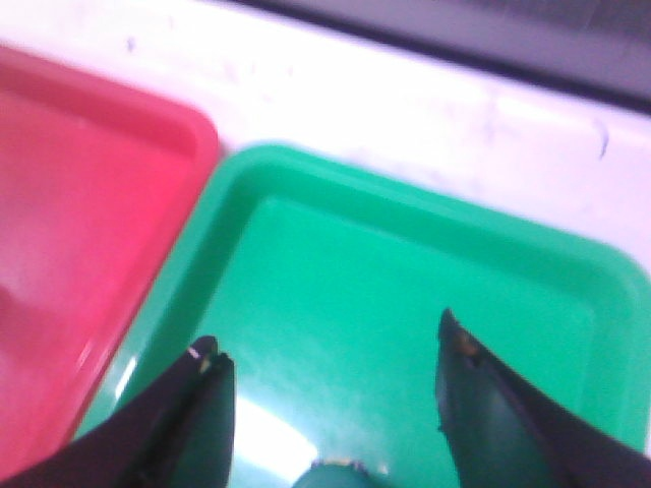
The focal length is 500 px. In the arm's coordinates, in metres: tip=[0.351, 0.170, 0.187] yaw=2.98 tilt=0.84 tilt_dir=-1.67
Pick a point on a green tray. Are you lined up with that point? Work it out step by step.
Green tray: at (321, 268)
Spot straight below the gripper: (357, 441)
Gap right in the image ≈ -0.017 m
Gap up in the image ≈ 0.098 m
Image right, in the arm's axes = (cos(yaw), sin(yaw)) = (cos(2.98), sin(2.98)) = (-0.987, 0.161)
Image up, in the arm's axes = (-sin(yaw), cos(yaw)) = (-0.161, -0.987)
Move = gap right × image right + gap up × image up = -0.017 × (-0.987, 0.161) + 0.098 × (-0.161, -0.987) = (0.001, -0.099) m
Goal = tip + move = (0.351, 0.170) + (0.001, -0.099) = (0.352, 0.071) m
Distance to move = √(0.001² + (-0.099)²) = 0.099 m
Lined up (within 0.02 m)? 0.099 ≥ 0.02, so no
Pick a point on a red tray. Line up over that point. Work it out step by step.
Red tray: at (107, 163)
Spot straight below the gripper: (357, 441)
Gap right in the image ≈ -0.166 m
Gap up in the image ≈ 0.183 m
Image right, in the arm's axes = (cos(yaw), sin(yaw)) = (cos(2.98), sin(2.98)) = (-0.987, 0.161)
Image up, in the arm's axes = (-sin(yaw), cos(yaw)) = (-0.161, -0.987)
Move = gap right × image right + gap up × image up = -0.166 × (-0.987, 0.161) + 0.183 × (-0.161, -0.987) = (0.134, -0.207) m
Goal = tip + move = (0.351, 0.170) + (0.134, -0.207) = (0.485, -0.037) m
Distance to move = √(0.134² + (-0.207)²) = 0.247 m
Already lined up (within 0.02 m)? 0.247 ≥ 0.02, so no
